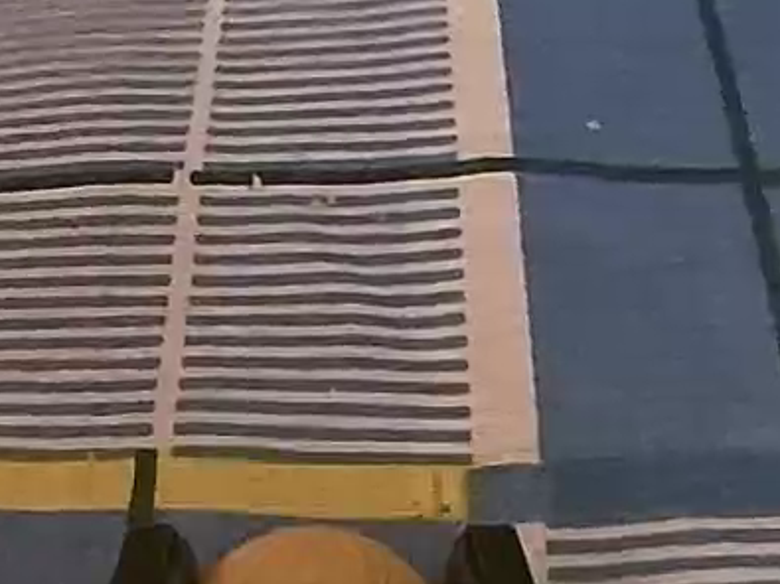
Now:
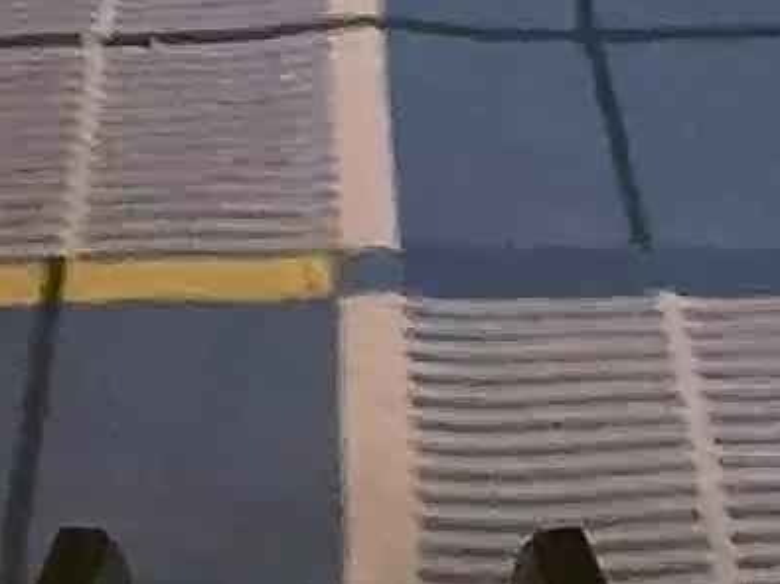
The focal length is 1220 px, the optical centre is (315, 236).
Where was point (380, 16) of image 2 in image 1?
[510, 154]
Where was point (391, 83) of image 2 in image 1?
[526, 242]
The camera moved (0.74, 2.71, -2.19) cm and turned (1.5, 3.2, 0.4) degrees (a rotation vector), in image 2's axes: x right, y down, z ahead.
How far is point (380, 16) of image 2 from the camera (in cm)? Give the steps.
In image 1: (510, 154)
Lens distortion: small
With the camera's turn undone = (510, 154) rotated by (-1.5, -3.2, -0.4) degrees = (440, 185)
Disparity in y = 185 - 16 = 169 px
Pixels from centre = 185 - 236 = -51 px
Depth = (focal length · move down - pixels from centre · move ahead) / disparity = (1220 · 2.71 - (-51) · (-2.19)) / 169 = (3306.2 - 111.69) / 169 = 3194.51 / 169 = 18.9 cm
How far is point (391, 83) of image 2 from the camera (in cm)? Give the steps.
In image 1: (526, 242)
Lens distortion: small
With the camera's turn undone = (526, 242) rotated by (-1.5, -3.2, -0.4) degrees = (457, 273)
Disparity in y = 273 - 83 = 190 px
Pixels from centre = 273 - 236 = 37 px
Depth = (focal length · move down - pixels from centre · move ahead) / disparity = (1220 · 2.71 - 37 · (-2.19)) / 190 = (3306.2 - (-81.03)) / 190 = 3387.23 / 190 = 17.8 cm
